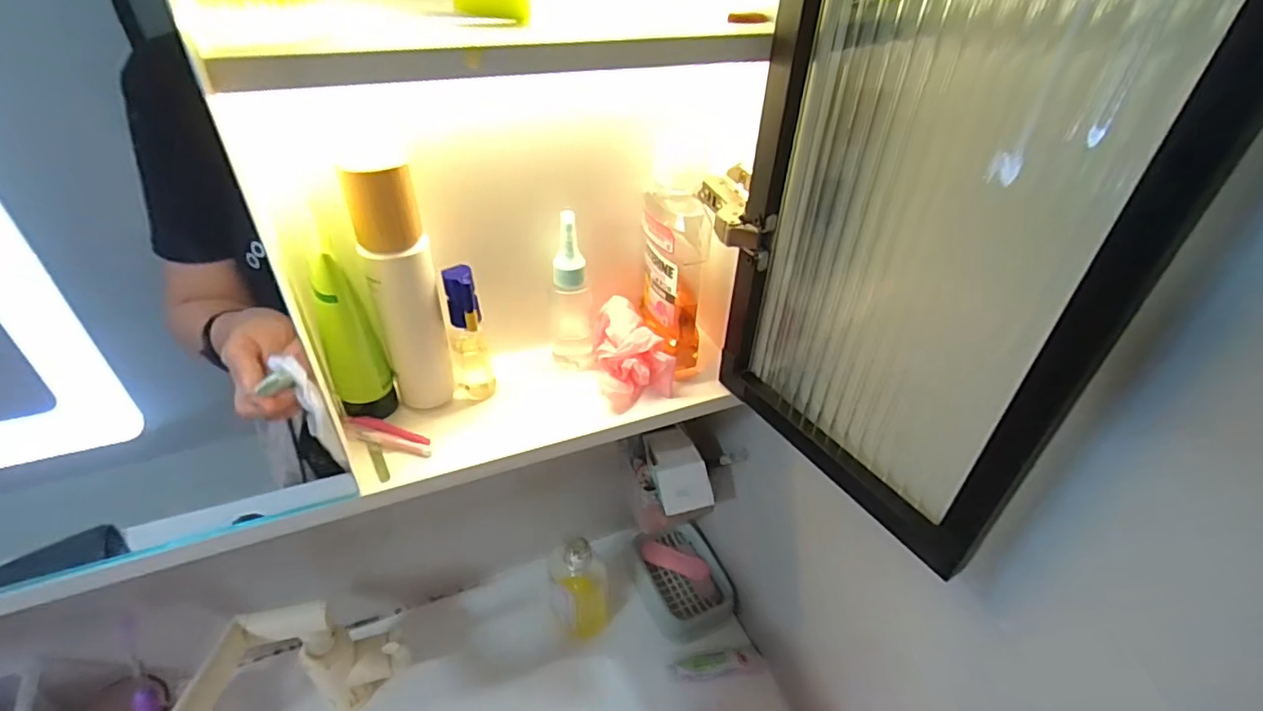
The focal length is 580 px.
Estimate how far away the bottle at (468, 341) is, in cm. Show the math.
Endpoints: (460, 263), (478, 402)
True span ≈ 9.8 cm
Apparent span = sqrt((478 - 460)^2 + (402 - 263)^2) = 140 px
Depth = focal length * true span / apparent span = 580 * 9.8 / 140 = 40.6 cm
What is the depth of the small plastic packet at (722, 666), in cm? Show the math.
Endpoints: (671, 672), (761, 656)
True span ≈ 9.4 cm
Apparent span = sqrt((761 - 671)^2 + (672 - 656)^2) = 91 px
Depth = focal length * true span / apparent span = 580 * 9.4 / 91 = 59.9 cm
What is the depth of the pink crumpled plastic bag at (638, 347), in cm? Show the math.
Endpoints: (619, 295), (619, 413)
True span ≈ 9.0 cm
Apparent span = 413 - 295 = 118 px
Depth = focal length * true span / apparent span = 580 * 9.0 / 118 = 44.2 cm
